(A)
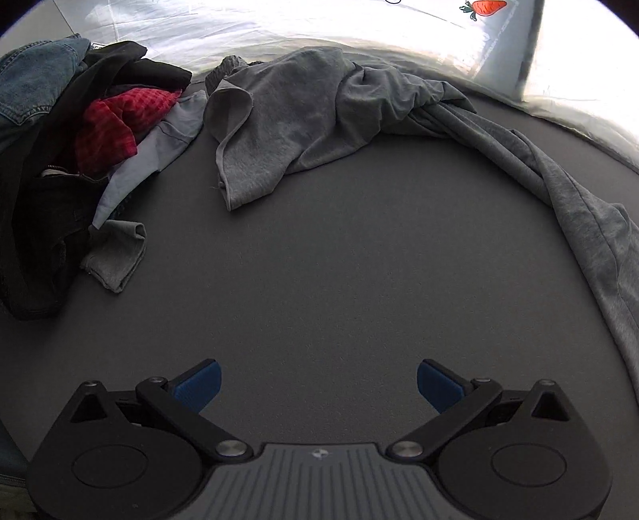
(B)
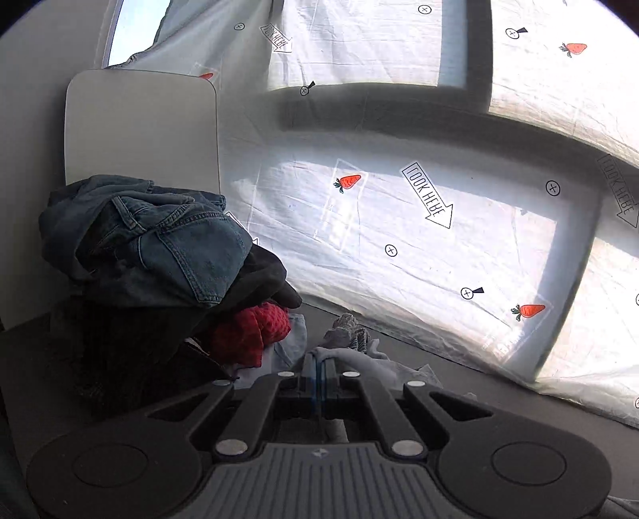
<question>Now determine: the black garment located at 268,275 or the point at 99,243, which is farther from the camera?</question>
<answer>The black garment located at 268,275</answer>
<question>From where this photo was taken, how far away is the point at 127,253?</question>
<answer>30.1 cm</answer>
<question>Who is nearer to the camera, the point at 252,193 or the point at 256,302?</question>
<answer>The point at 256,302</answer>
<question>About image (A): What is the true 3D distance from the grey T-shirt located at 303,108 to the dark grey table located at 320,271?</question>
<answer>20.7 cm</answer>
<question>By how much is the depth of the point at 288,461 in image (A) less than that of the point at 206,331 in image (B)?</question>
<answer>38.1 cm</answer>
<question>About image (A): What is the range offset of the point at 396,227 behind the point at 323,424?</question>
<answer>6.2 cm</answer>
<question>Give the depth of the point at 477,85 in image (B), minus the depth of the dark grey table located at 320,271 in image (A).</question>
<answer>15.1 cm</answer>
